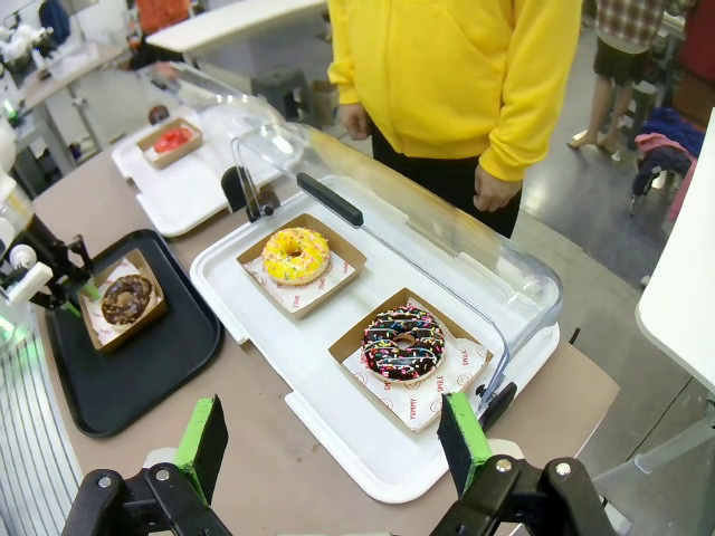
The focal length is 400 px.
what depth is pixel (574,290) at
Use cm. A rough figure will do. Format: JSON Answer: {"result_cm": 148}
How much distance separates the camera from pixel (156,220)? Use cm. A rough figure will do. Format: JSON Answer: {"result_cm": 66}
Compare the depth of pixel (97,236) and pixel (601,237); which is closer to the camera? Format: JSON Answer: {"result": "pixel (97,236)"}
